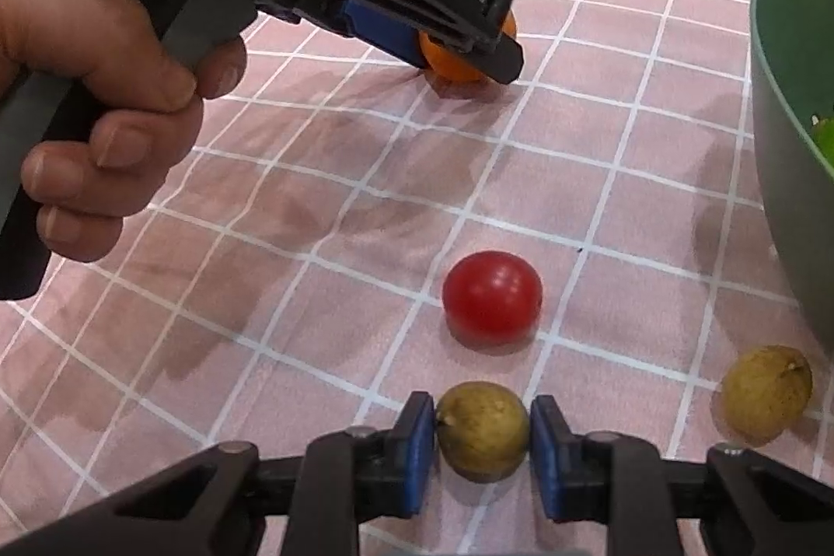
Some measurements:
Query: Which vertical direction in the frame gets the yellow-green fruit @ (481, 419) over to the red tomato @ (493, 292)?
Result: Up
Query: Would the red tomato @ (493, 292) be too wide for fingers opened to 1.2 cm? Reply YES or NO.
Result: YES
